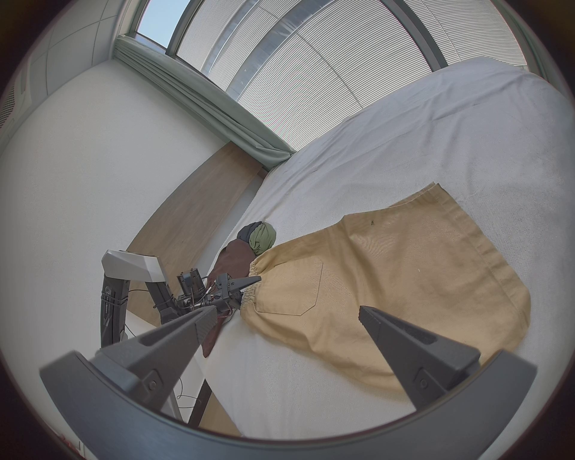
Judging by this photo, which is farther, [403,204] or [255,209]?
[255,209]

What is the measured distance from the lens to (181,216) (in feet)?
2.88

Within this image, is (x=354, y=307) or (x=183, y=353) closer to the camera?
(x=183, y=353)

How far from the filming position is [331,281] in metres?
0.25

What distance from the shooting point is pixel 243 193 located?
1221mm

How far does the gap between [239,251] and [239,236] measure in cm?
9.9

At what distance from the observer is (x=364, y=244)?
0.23m

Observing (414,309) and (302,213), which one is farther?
(302,213)

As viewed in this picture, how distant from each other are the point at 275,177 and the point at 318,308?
3.332 ft

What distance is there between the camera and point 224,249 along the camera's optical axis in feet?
2.13

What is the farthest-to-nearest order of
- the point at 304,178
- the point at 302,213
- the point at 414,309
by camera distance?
the point at 304,178, the point at 302,213, the point at 414,309

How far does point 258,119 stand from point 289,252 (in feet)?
3.93

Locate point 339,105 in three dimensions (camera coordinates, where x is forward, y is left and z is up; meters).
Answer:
(0.904, -0.380, 0.903)

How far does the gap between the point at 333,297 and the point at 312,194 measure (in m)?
0.37

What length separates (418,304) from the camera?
143mm

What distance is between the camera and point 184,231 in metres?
0.88

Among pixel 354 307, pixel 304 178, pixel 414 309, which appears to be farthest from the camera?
pixel 304 178

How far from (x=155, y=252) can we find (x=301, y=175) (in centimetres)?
92.2

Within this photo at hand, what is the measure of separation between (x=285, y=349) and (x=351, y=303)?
0.475 feet

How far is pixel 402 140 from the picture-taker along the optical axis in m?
0.33

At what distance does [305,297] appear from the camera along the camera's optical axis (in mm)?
253

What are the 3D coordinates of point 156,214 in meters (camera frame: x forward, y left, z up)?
(0.785, 0.805, 0.098)

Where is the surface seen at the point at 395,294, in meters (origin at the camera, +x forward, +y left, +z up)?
(0.169, -0.143, -0.083)
